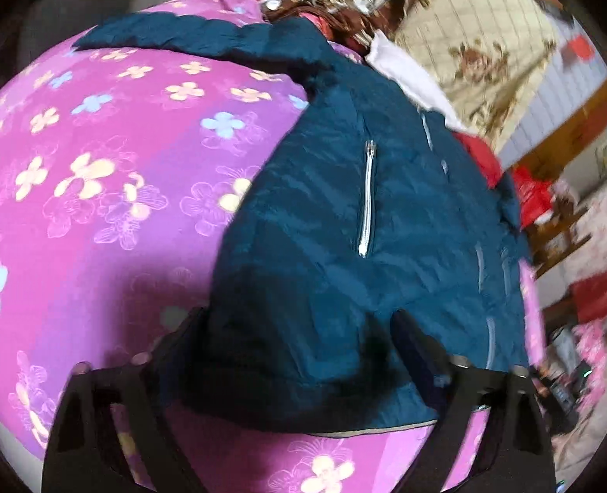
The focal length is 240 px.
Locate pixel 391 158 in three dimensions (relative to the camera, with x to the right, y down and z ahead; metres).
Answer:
(0.095, -0.095, 0.233)

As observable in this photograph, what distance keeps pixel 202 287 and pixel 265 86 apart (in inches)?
10.02

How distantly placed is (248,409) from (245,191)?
0.455 ft

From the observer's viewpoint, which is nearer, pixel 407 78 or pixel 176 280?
pixel 176 280

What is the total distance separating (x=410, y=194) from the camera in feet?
0.70

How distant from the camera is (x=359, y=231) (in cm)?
15.6

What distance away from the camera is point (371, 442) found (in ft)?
0.40

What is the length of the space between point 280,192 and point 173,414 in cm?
14.5

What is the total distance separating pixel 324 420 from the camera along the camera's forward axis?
0.09 metres

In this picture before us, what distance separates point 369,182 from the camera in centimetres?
19.1

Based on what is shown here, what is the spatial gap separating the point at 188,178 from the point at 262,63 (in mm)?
238

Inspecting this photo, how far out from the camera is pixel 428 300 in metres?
0.15

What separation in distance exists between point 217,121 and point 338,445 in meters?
0.27

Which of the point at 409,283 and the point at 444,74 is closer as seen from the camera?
the point at 409,283

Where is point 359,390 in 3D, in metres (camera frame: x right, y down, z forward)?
(0.029, 0.074, 0.104)

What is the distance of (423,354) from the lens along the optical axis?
77mm

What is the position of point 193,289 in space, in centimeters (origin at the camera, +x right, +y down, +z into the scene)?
(-6.1, 2.4, 12.2)

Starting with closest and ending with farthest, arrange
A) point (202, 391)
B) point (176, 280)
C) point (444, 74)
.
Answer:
point (202, 391) → point (176, 280) → point (444, 74)

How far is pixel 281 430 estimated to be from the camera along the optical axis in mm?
87

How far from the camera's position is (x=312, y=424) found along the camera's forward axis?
89mm

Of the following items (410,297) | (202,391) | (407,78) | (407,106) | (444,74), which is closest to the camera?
(202,391)

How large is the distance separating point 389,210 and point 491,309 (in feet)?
0.62

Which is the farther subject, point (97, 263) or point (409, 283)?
point (409, 283)
